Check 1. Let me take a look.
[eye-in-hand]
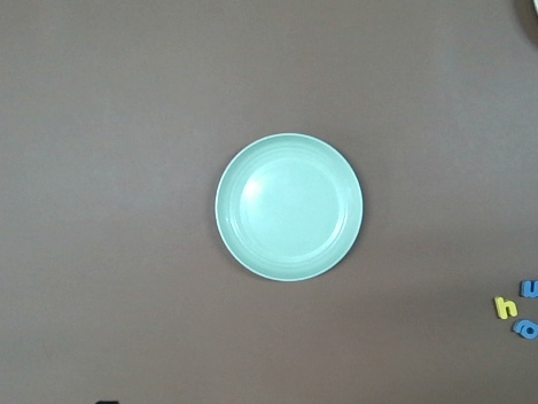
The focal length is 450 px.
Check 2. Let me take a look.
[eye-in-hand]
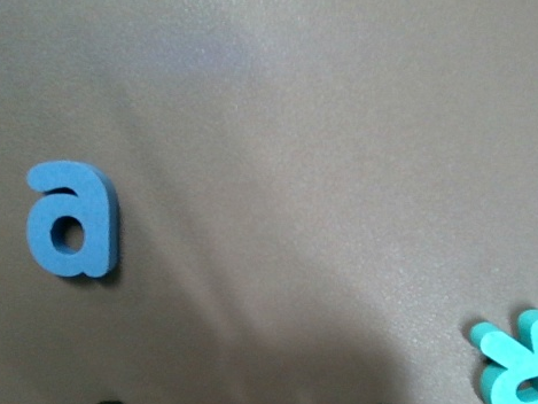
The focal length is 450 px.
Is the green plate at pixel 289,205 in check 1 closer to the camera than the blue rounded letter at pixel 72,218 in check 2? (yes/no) no
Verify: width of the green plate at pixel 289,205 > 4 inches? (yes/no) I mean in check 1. yes
